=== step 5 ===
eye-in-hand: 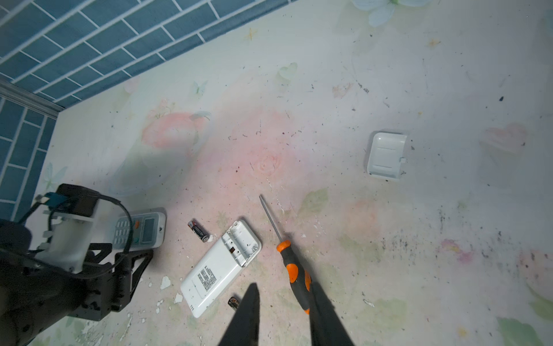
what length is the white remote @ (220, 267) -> I'd put the white remote @ (220, 267) at 12.9 centimetres.
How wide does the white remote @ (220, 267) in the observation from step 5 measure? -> Roughly 5.3 centimetres.
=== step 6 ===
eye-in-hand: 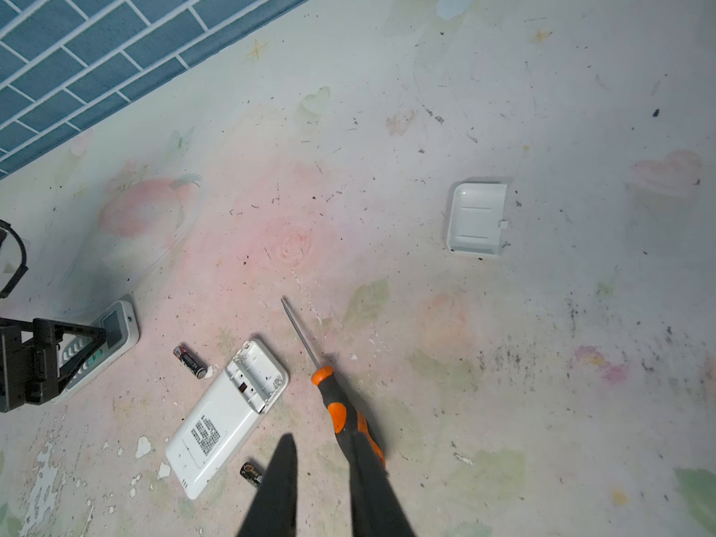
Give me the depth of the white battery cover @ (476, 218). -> Around 25.4 centimetres.
